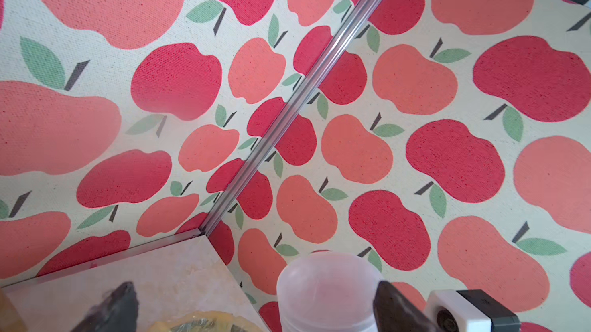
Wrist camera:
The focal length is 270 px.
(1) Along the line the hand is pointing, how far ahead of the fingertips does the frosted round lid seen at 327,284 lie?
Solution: About 3.6 centimetres.
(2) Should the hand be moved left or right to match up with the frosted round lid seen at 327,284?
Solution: Right.
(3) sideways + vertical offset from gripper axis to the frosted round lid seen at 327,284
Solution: 3.8 centimetres to the right; 4.3 centimetres down.
